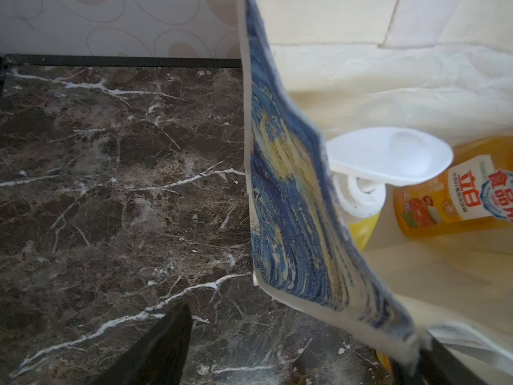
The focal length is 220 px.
Query: If the robot moves its gripper to the right, does the gripper move away from the white pump at (375, 157)?
Result: No.
Query: Can you tell me if the big yellow bottle at (499, 187) is right or left of the white pump at (375, 157) in this shot?
Result: Right.
Query: fingertips past the big yellow bottle at (499, 187) after moving the gripper 300 mm forward?
Result: Yes.
